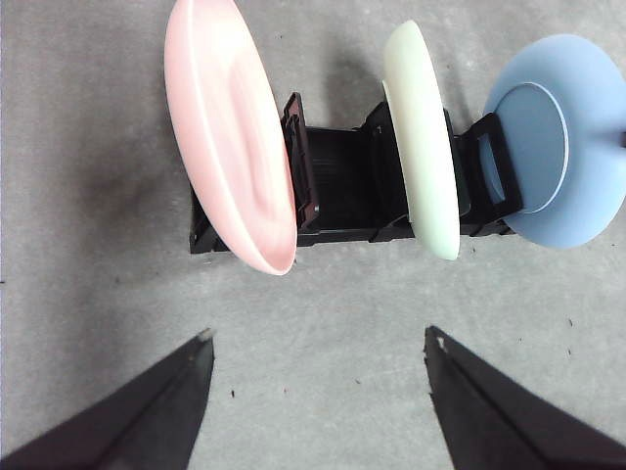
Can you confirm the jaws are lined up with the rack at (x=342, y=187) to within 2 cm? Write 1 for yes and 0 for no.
0
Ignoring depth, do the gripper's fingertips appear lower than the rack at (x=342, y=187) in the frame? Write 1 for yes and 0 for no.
1
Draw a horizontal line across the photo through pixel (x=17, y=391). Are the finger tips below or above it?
above
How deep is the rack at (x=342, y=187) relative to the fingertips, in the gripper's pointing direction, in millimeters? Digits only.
317
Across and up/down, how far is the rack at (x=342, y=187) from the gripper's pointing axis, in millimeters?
right 21 and down 37
